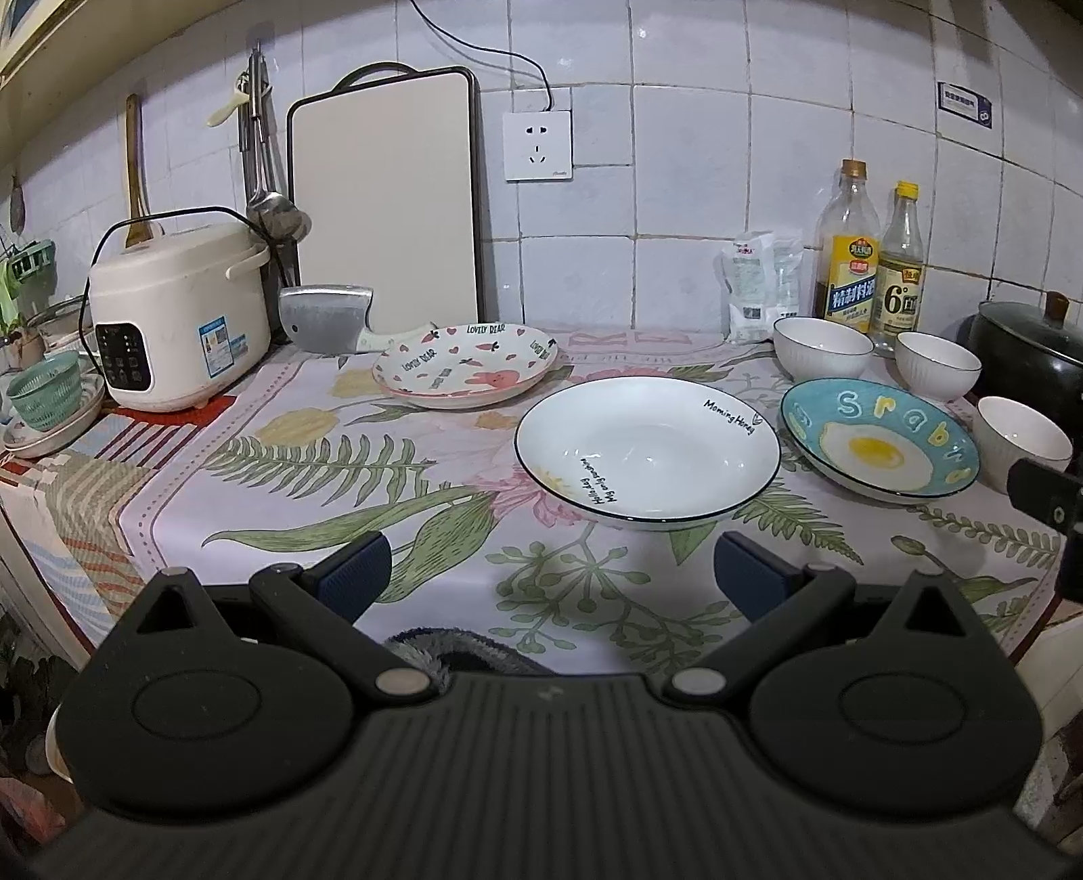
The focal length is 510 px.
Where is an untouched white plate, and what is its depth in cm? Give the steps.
Position in the image: (652, 453)
Edge pixels: (516, 453), (780, 453)
Size in the image = 780 - 516 = 264 px
True size ≈ 19.8 cm
Distance from the camera = focal length × true size / size in the image = 510 × 19.8 / 264 = 38.2 cm
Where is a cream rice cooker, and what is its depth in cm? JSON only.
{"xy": [178, 310], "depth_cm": 46.5}
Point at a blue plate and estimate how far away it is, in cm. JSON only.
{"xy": [874, 438], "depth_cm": 40.2}
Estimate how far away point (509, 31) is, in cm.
50.4
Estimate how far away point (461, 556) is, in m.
0.322
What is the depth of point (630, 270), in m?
0.652
